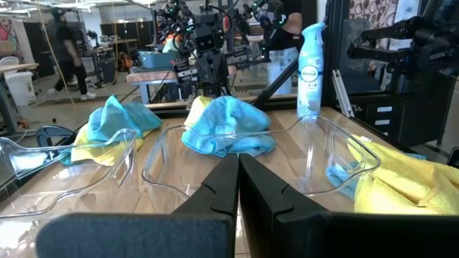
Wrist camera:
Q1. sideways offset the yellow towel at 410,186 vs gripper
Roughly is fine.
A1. 20cm right.

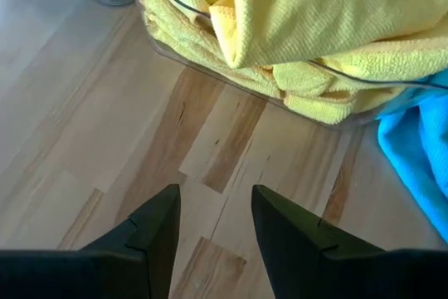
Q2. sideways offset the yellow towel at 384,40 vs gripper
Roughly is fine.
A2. 11cm right.

